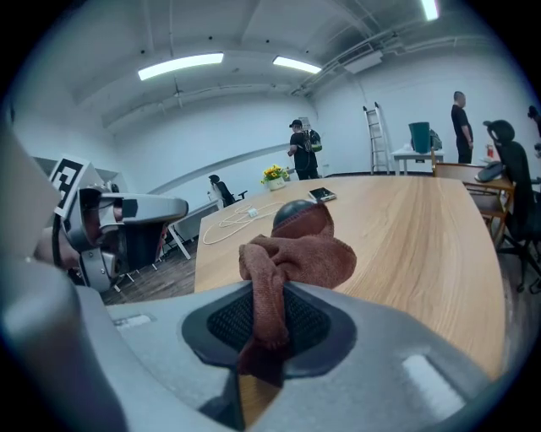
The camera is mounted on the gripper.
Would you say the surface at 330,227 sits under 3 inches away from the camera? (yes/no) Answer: no
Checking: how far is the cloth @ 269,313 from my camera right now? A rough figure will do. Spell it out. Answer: three inches
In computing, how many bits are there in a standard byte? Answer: Eight bits
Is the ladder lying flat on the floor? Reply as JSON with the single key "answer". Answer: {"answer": "no"}
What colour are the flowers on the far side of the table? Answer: Mostly yellow
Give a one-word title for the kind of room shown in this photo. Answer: Office
